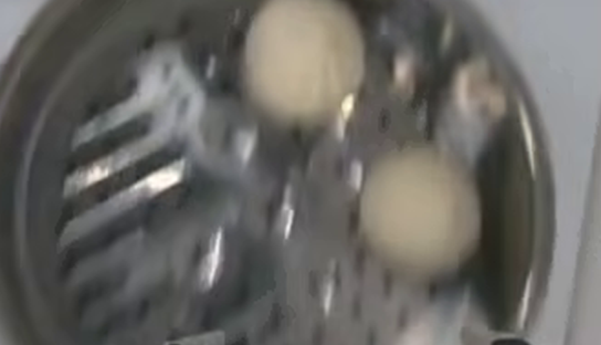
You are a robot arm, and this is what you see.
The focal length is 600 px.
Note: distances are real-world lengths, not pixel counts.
Q: Next, the distance between pixel (x=399, y=59) and pixel (x=212, y=117). Tell me briefly.
A: Close to 123 mm.
Q: Estimate the camera's range to pixel (x=212, y=117). Tell me briefly.
A: Depth: 370 mm.
Q: What's the 3D distance pixel (x=183, y=126) to pixel (x=296, y=203)? Tell me briefly.
A: I'd say 83 mm.
